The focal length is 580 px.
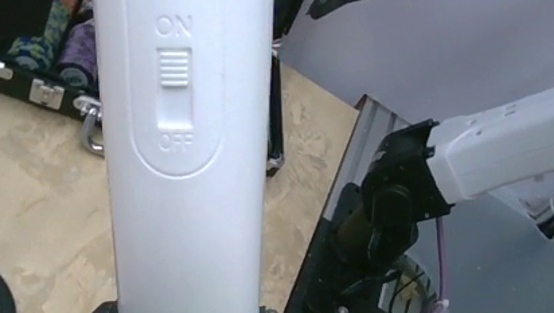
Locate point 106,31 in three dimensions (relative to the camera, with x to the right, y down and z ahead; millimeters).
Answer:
(-30, -22, 101)

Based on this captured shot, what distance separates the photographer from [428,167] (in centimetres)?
48.9

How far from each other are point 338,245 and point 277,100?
19.0cm

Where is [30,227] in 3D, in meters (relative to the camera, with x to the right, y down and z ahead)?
(-0.200, 0.057, 0.448)

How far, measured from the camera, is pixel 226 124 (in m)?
0.105

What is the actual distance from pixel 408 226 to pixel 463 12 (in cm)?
33.4

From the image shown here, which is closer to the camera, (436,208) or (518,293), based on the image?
(436,208)

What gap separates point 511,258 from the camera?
734mm

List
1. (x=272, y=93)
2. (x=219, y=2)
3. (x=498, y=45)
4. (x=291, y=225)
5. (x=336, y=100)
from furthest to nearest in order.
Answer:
(x=336, y=100) > (x=498, y=45) > (x=272, y=93) > (x=291, y=225) > (x=219, y=2)

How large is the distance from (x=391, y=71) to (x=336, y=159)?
0.164 metres

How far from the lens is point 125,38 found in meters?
0.099

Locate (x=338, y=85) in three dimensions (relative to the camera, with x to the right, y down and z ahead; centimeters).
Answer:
(8.3, -9.7, 83.7)

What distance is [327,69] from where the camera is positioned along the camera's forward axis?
828 mm

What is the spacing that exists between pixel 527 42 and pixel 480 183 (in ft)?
1.061

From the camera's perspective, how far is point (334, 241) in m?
0.586

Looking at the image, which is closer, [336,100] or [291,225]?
[291,225]

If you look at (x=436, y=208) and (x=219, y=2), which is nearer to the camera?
(x=219, y=2)

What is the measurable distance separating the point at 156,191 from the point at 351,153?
635 mm

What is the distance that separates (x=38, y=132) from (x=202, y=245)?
46.1 cm

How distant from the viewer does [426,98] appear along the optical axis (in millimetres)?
810

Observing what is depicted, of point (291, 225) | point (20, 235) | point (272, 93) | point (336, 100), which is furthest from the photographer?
point (336, 100)

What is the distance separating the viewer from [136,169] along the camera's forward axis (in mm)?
105

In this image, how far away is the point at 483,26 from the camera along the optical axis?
0.737m
